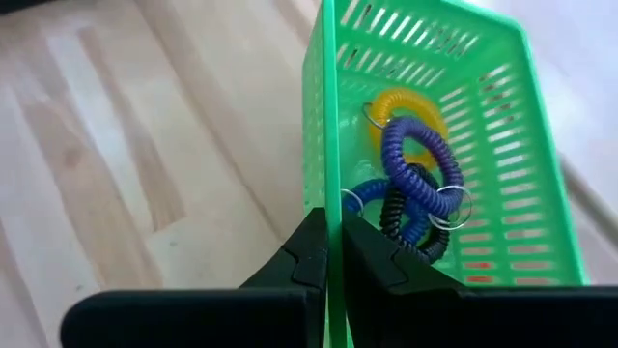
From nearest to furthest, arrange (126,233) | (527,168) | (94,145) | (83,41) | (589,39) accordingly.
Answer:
(527,168) < (126,233) < (94,145) < (83,41) < (589,39)

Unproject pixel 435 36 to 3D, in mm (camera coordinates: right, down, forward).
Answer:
(77, -83, 188)

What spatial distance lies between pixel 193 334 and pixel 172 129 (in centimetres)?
30.3

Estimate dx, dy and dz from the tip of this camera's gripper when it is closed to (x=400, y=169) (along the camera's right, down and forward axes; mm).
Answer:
(36, -21, 49)

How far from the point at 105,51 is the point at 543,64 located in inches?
21.09

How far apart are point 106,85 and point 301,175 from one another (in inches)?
8.51

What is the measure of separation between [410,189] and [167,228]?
0.705ft

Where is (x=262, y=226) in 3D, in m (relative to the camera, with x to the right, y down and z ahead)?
(-0.042, 0.048, 0.289)

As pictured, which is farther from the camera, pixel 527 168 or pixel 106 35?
pixel 106 35

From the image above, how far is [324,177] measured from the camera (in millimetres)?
102

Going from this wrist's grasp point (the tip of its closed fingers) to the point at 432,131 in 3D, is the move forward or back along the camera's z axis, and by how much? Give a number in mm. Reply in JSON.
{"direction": "forward", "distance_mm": 70}

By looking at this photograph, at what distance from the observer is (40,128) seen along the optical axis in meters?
0.288

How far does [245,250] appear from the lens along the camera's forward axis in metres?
0.279

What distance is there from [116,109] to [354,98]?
24.2 centimetres

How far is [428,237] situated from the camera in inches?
6.62

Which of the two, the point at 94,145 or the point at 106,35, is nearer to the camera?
the point at 94,145

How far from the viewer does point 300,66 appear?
0.356 metres

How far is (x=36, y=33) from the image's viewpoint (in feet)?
1.055

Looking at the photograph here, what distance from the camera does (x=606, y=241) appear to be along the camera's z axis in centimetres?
33.8

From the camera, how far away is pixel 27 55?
1.023 feet

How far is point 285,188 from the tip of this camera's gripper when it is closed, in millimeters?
198

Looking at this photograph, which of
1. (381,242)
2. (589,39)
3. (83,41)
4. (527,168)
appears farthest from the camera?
(589,39)

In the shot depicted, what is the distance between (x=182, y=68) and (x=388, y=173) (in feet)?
0.883

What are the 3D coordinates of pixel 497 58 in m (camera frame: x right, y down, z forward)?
(0.116, -0.071, 0.190)

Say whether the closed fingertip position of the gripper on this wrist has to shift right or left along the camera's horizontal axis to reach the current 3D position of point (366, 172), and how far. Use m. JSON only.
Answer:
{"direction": "right", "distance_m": 0.024}

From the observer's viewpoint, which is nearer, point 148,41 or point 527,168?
point 527,168

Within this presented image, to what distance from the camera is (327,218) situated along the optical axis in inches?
3.78
